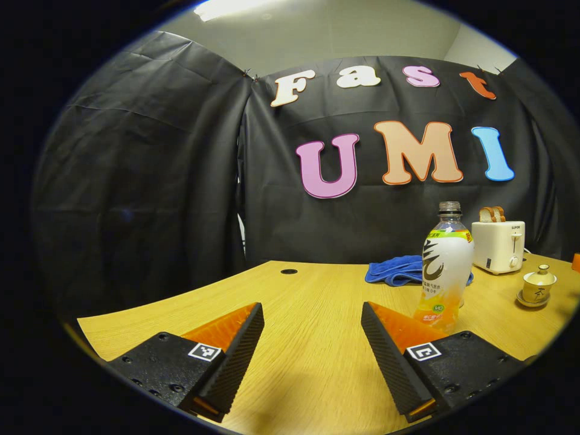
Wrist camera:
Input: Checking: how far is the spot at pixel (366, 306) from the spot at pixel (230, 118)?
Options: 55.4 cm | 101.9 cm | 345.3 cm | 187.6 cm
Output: 101.9 cm
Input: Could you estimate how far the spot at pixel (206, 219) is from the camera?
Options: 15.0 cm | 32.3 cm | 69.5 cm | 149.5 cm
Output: 69.5 cm
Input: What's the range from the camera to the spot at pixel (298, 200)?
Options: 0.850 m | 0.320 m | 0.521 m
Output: 0.850 m
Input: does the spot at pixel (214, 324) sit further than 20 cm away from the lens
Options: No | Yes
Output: No
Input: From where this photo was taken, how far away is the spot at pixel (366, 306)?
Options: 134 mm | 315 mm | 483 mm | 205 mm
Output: 134 mm
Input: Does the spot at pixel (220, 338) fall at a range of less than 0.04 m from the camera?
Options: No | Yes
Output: No
